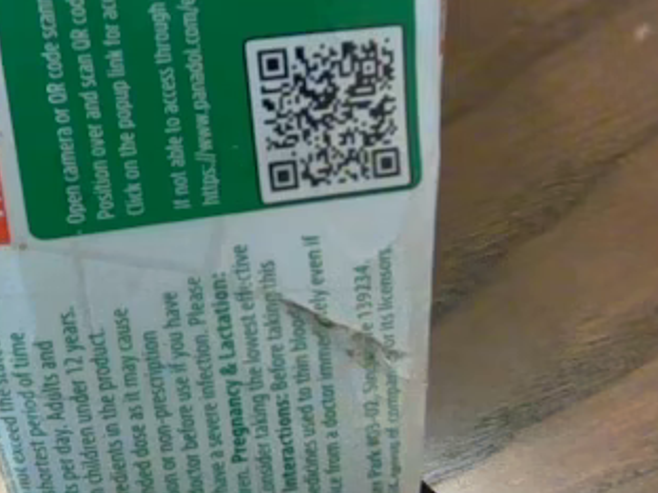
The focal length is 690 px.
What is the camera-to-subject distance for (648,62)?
0.304 feet

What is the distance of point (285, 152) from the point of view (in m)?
0.059

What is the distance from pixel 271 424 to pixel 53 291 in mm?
24

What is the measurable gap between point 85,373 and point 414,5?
0.043 m

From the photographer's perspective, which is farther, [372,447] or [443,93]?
[443,93]

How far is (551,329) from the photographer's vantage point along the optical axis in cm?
10.2

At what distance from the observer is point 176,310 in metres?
0.060

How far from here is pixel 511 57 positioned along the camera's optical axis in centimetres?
9.0

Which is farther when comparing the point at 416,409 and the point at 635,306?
the point at 635,306

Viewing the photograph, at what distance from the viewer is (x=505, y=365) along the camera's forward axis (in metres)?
0.102

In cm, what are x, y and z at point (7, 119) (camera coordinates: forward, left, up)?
(5.4, 2.6, 1.1)

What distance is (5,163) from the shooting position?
0.054 metres

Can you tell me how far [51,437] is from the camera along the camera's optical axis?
0.061 metres

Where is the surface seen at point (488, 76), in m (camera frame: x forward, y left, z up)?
(0.090, -0.019, 0.021)

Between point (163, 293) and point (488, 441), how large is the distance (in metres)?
0.065

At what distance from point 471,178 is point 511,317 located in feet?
0.070

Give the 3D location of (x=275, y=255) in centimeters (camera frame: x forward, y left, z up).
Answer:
(6.1, 0.5, -0.1)

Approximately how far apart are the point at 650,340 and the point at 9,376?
8.8 centimetres

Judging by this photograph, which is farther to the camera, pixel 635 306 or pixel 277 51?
pixel 635 306

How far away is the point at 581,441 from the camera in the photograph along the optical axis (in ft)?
0.354
